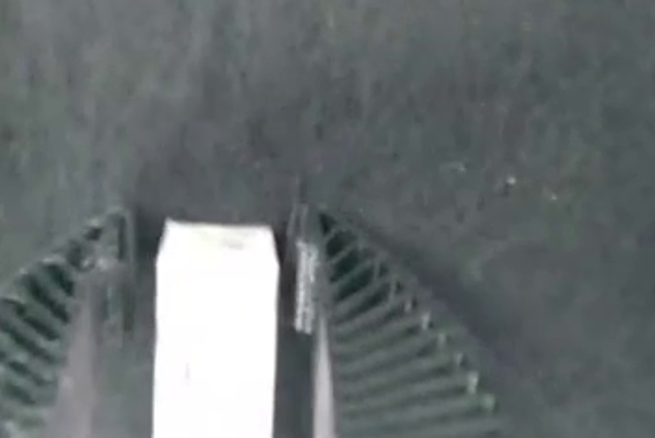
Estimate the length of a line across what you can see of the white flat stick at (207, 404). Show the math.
True size ≈ 1.7 cm
Opposite edges: (154, 403), (275, 406)
Apparent size = √((275 − 154)² + (406 − 403)²) = 121 px
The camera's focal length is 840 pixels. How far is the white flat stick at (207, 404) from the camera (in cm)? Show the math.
Distance from the camera = focal length × true size ÷ apparent size = 840 × 1.7 ÷ 121 = 11.8 cm
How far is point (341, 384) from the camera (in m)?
0.095
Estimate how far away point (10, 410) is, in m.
0.090
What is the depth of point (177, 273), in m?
0.116
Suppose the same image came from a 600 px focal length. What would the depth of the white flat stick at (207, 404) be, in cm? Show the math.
Distance from the camera = focal length × true size ÷ apparent size = 600 × 1.7 ÷ 121 = 8.4 cm
